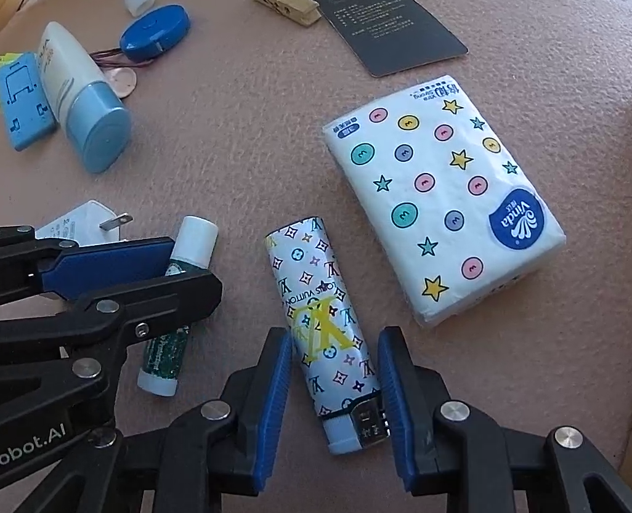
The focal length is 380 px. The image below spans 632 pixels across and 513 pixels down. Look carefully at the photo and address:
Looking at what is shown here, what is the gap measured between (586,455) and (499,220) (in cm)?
7.0

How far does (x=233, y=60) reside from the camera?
18.7cm

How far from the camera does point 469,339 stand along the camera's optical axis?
121 millimetres

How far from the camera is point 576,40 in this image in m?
0.143

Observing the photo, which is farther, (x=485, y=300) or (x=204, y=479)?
(x=485, y=300)

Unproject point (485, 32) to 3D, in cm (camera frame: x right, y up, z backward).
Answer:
(8.6, 11.4, -15.6)

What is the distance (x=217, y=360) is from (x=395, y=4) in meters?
0.200

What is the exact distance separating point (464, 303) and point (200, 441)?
3.14 inches

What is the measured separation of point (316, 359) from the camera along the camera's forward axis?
118 mm

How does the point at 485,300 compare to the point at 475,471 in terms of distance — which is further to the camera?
the point at 485,300

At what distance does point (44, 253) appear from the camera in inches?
4.52

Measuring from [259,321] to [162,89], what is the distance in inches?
5.85

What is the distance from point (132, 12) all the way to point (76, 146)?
153 millimetres

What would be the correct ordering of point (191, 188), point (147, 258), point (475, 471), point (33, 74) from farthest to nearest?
point (33, 74)
point (191, 188)
point (147, 258)
point (475, 471)

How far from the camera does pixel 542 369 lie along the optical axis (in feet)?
0.364

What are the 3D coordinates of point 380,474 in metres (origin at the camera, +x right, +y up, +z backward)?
(0.021, -0.075, -0.114)

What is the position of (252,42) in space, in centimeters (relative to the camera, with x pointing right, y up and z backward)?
(-3.7, 12.0, -18.8)

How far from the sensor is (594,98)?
0.132 metres

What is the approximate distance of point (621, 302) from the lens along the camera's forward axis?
108 millimetres

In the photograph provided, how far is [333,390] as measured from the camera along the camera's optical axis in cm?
11.3

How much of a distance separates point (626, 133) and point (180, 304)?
201 millimetres

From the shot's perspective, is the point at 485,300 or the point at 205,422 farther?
the point at 485,300

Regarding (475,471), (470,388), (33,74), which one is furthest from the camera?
(33,74)
